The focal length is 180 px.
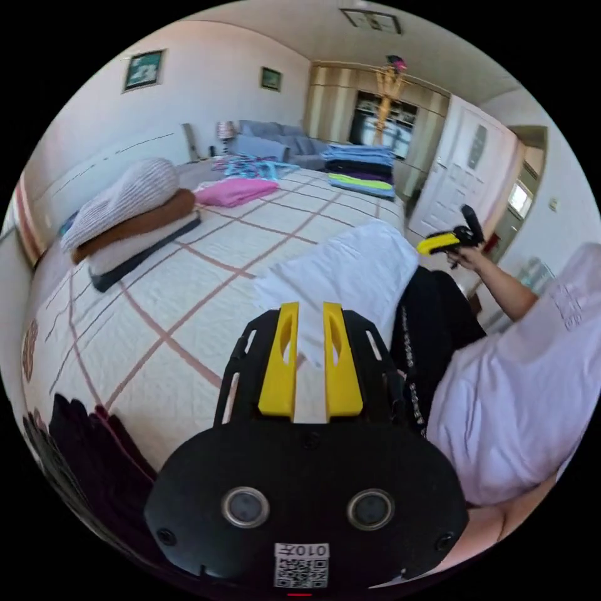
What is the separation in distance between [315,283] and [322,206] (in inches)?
16.77

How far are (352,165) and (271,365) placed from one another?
1.03 m

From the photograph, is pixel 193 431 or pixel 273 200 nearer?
pixel 193 431

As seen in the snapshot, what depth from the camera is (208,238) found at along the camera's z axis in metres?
0.40

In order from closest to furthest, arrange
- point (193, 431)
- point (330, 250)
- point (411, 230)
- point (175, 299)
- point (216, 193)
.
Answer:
point (193, 431), point (175, 299), point (330, 250), point (216, 193), point (411, 230)

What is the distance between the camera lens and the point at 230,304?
28.3 cm

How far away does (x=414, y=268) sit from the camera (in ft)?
1.46

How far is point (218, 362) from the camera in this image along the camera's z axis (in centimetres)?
21.8

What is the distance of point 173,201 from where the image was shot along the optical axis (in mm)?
326

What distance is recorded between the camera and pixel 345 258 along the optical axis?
38.2cm

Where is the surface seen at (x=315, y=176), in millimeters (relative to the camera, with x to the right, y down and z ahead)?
(85, -827, 938)

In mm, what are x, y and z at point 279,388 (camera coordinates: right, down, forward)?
(-9, 35, 69)

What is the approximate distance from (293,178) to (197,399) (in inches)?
42.36

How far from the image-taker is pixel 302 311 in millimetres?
287

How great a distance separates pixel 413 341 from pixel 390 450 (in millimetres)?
393

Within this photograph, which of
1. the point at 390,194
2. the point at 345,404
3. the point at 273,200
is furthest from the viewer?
the point at 390,194

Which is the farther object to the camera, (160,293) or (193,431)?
(160,293)

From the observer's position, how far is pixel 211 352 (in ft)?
0.74

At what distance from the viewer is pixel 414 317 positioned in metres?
0.39

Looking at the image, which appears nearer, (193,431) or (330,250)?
(193,431)

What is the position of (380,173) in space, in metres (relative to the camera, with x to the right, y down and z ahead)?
(0.410, -0.694, 0.706)

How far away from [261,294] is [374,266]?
270 mm

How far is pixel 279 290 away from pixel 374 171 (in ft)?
2.92
